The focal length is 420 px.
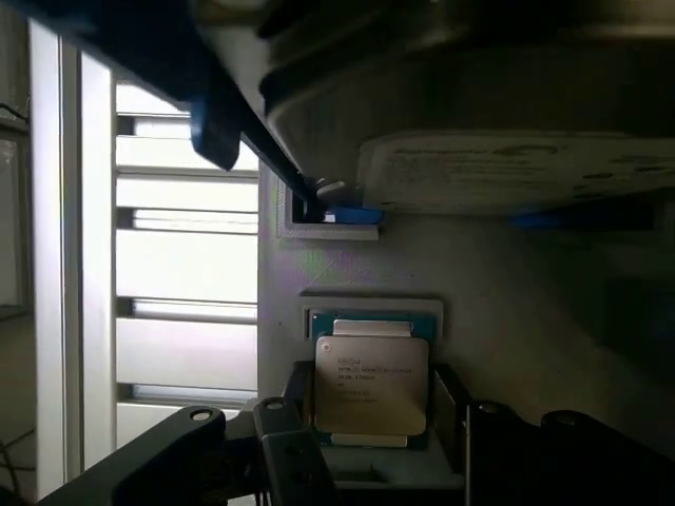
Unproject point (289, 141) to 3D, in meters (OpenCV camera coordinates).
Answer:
(-0.006, -0.015, 0.054)

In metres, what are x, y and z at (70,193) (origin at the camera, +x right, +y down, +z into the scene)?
(-0.118, -0.029, 0.183)

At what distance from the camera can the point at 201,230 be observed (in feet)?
0.593

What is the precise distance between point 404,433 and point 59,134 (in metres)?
0.186

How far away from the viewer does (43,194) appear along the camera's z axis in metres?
0.179

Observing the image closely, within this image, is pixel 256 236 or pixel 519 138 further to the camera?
pixel 256 236

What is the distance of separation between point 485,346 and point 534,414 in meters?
0.037

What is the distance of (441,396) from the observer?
13.0cm

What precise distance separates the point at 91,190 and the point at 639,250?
233 mm

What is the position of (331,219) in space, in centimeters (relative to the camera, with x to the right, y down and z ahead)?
(-0.2, -1.5, 16.7)

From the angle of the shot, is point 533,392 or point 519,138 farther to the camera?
point 533,392

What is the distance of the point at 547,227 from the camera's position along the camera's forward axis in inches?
6.00

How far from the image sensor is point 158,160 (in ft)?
0.588

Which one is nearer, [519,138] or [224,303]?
[519,138]

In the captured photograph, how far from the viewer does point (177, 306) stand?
0.606ft

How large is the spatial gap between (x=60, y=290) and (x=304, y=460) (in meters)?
0.158

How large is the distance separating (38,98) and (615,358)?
26.7 centimetres

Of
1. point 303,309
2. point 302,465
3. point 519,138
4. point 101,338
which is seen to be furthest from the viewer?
point 101,338

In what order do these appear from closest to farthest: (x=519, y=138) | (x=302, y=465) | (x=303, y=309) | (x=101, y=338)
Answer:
(x=519, y=138), (x=302, y=465), (x=303, y=309), (x=101, y=338)

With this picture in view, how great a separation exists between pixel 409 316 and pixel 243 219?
8.1 centimetres

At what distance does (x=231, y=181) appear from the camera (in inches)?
7.01

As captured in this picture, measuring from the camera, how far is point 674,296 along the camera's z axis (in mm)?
166

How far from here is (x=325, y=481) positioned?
7.1 centimetres
